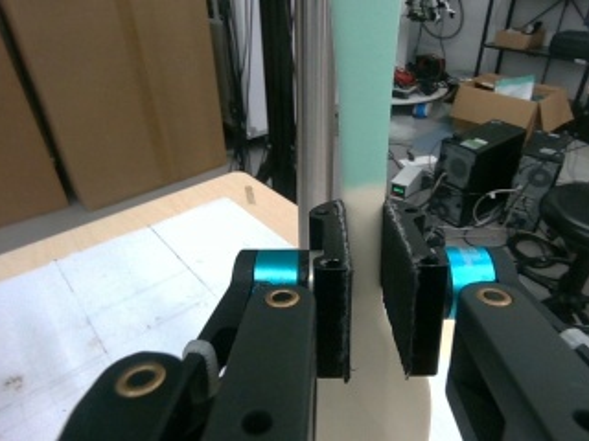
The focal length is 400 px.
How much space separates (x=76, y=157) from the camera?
1752mm

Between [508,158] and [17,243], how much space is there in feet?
6.71

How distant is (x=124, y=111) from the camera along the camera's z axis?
1.79 m

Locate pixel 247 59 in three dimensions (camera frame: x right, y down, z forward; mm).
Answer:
(-222, -774, 1937)

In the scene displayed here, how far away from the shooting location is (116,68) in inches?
67.14

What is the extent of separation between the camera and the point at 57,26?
1529 mm

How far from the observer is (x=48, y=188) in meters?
1.83

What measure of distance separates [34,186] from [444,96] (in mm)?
2638

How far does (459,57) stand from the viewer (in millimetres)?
2986

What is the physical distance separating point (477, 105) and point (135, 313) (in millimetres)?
2415

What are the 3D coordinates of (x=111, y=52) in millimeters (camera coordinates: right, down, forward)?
(-740, -684, 1668)

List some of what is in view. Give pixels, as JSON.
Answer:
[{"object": "spatula", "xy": [365, 101]}]

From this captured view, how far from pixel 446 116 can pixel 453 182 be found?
139.3 centimetres

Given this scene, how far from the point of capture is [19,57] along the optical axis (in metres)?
1.62

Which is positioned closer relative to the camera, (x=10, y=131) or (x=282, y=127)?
(x=282, y=127)

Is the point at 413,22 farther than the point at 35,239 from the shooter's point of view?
Yes

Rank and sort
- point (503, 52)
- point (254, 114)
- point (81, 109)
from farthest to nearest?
point (503, 52)
point (254, 114)
point (81, 109)

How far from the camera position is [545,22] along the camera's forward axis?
8.194 feet
